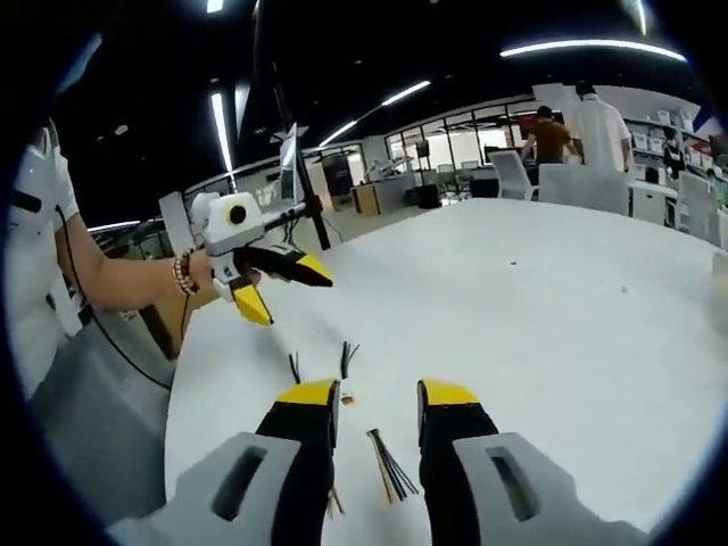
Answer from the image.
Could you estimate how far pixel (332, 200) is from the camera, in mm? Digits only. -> 5397
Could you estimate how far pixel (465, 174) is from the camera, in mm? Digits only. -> 4360
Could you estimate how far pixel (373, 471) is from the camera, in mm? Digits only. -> 139
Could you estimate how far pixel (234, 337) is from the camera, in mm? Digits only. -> 366
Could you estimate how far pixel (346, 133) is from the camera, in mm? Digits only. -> 5010
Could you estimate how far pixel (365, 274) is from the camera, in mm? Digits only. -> 484
